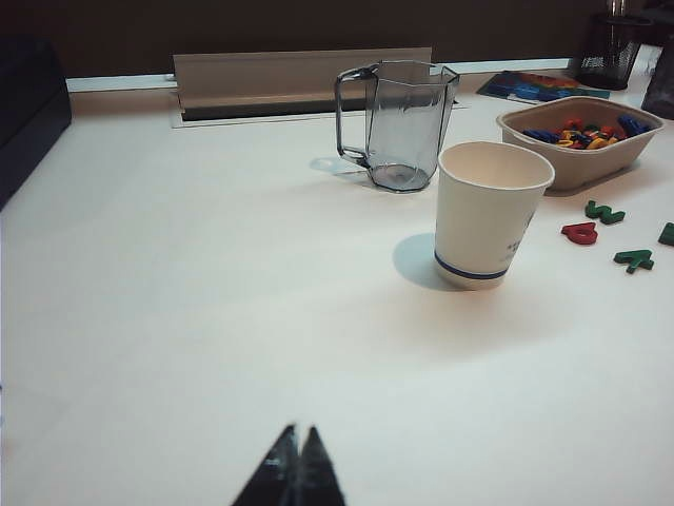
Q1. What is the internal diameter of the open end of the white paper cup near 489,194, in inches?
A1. 2.7

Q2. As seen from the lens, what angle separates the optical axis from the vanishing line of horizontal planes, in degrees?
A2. 35

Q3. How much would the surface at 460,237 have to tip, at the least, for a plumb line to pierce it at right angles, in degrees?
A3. 83

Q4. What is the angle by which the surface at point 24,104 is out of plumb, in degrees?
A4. 1

